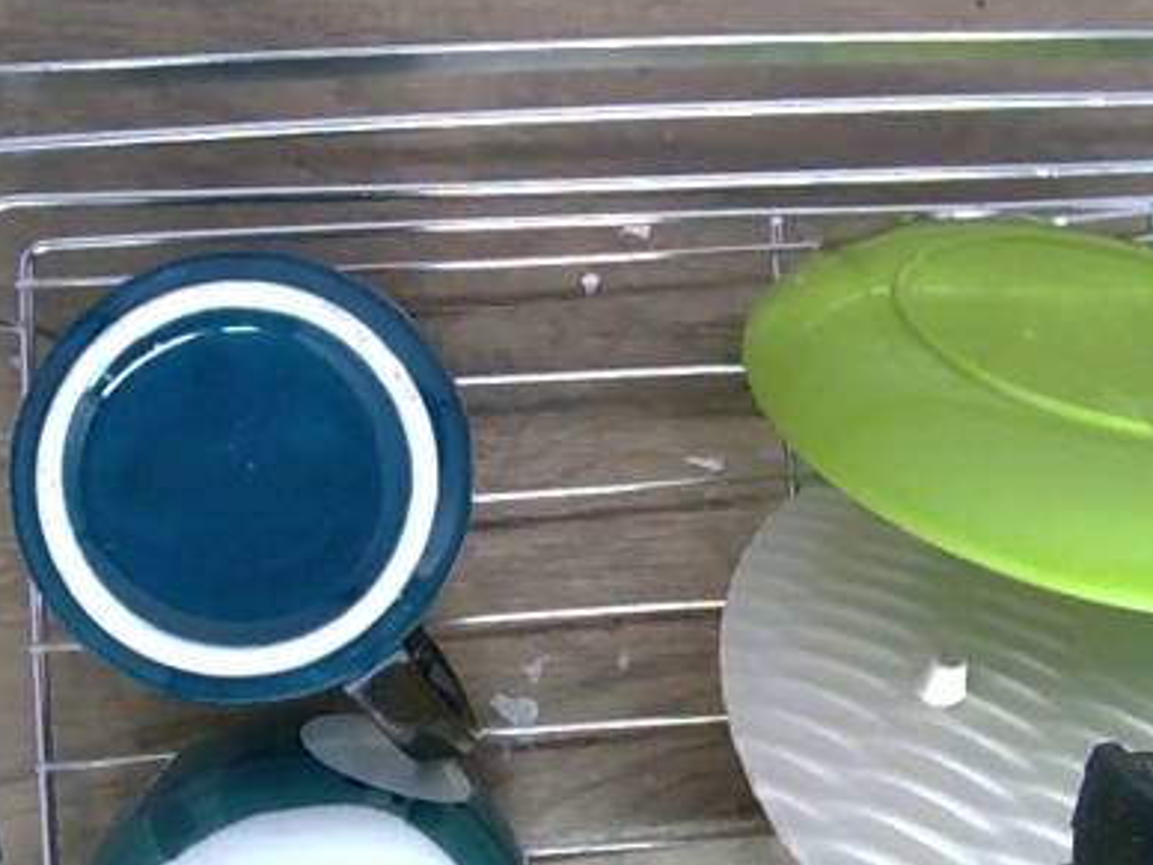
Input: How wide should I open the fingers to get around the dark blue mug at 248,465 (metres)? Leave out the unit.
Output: 0.079
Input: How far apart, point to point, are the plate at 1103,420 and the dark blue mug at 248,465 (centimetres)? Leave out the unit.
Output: 16.6
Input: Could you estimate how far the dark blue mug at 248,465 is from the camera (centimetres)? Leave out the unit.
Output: 20.5
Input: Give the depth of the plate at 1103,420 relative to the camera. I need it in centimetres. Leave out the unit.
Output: 23.0
